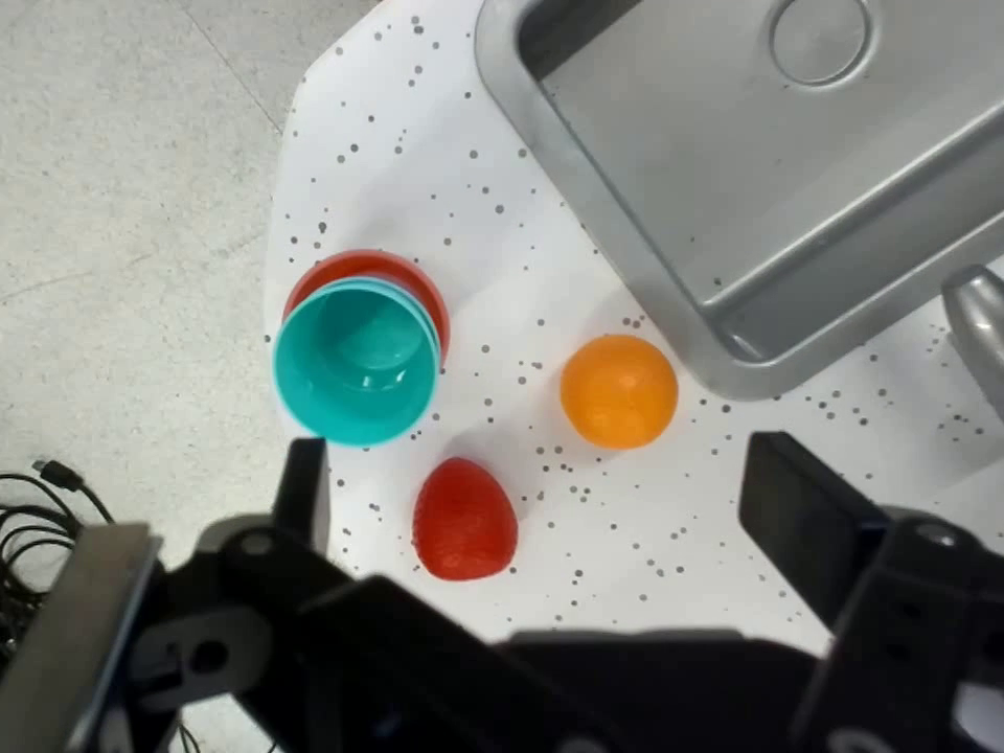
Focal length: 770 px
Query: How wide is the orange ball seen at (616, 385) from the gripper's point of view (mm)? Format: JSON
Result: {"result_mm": 40}
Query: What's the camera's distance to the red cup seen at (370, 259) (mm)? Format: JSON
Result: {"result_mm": 271}
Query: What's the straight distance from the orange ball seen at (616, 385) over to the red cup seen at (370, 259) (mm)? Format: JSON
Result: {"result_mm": 97}
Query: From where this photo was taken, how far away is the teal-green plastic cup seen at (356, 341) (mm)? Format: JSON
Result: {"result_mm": 289}
